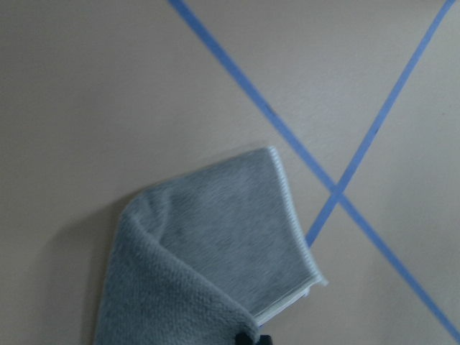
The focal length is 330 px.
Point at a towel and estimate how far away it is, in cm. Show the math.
Position in the image: (211, 258)
Edge pixels: (101, 300), (300, 230)
Size in the image = √((300 - 101)² + (300 - 230)²) = 211 px
Real size ≈ 15.1 cm
Depth = focal length × real size / size in the image = 330 × 15.1 / 211 = 23.6 cm
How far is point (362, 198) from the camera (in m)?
0.309
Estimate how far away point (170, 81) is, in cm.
23.2
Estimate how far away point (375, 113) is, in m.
0.328
